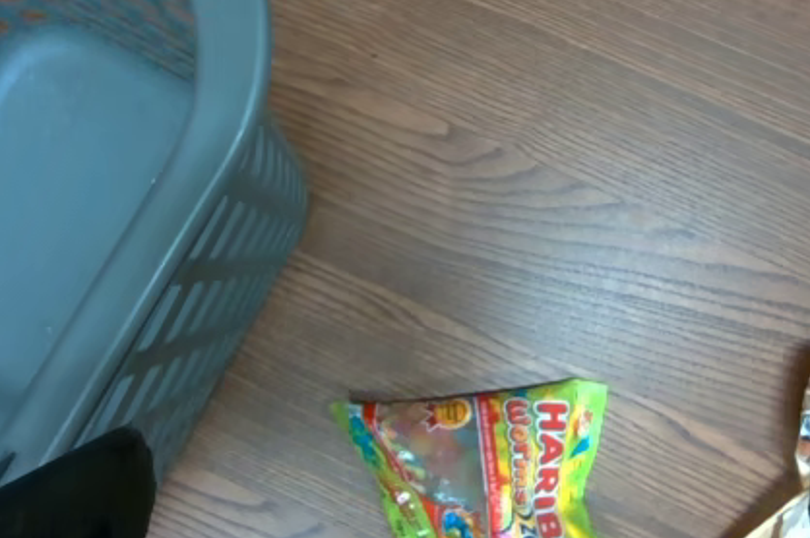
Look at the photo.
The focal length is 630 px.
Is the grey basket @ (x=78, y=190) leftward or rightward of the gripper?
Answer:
left
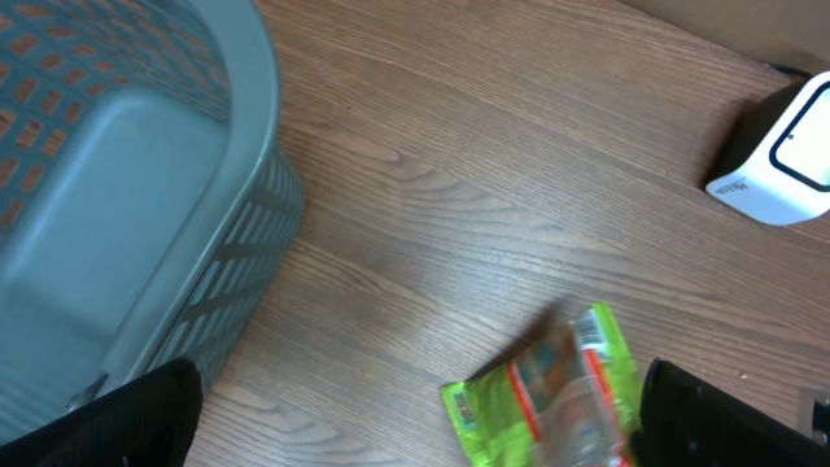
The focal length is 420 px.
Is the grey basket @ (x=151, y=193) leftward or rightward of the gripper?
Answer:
left
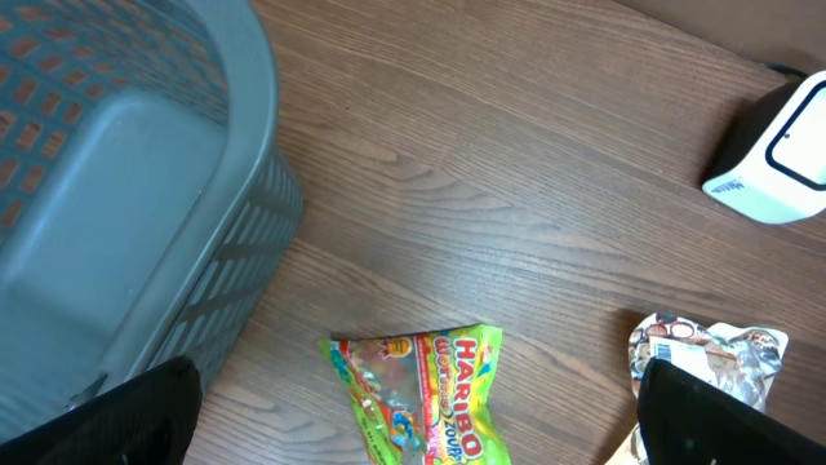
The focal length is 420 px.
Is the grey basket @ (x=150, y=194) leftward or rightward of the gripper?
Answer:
left
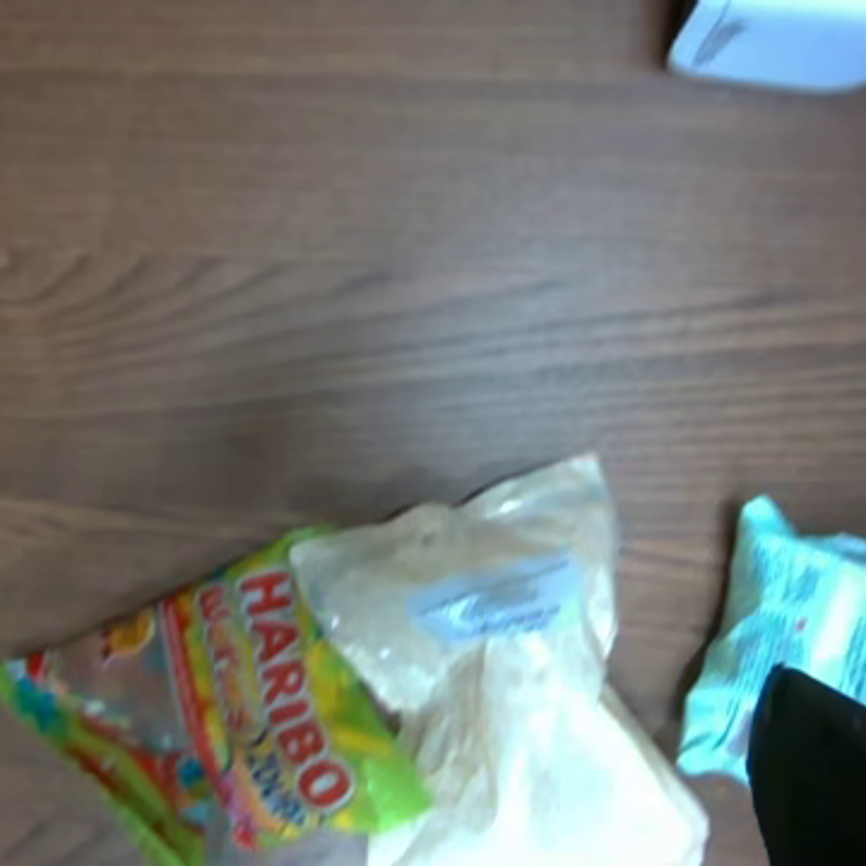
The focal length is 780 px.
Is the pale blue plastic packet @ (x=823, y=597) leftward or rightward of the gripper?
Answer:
right
